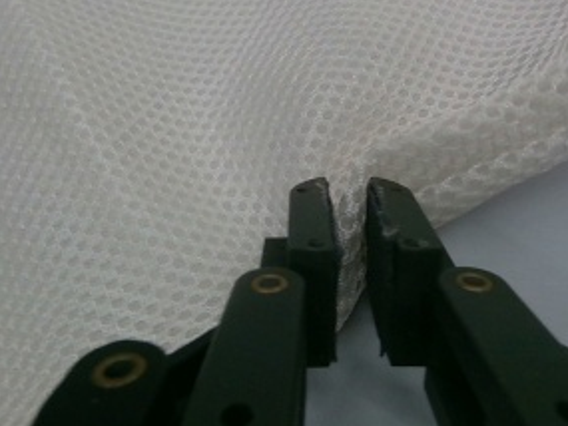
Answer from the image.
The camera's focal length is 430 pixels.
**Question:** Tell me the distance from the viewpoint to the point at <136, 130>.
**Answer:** about 15.1 cm

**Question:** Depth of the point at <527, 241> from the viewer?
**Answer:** about 12.5 cm

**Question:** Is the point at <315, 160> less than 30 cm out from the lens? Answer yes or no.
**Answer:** yes

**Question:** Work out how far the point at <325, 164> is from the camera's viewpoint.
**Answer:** about 11.4 cm

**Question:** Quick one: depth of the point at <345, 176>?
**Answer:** about 10.8 cm

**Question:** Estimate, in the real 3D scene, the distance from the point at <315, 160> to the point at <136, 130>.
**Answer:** about 7.0 cm

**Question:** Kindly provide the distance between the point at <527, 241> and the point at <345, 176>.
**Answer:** about 6.3 cm

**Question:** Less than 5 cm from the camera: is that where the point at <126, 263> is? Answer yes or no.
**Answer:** no

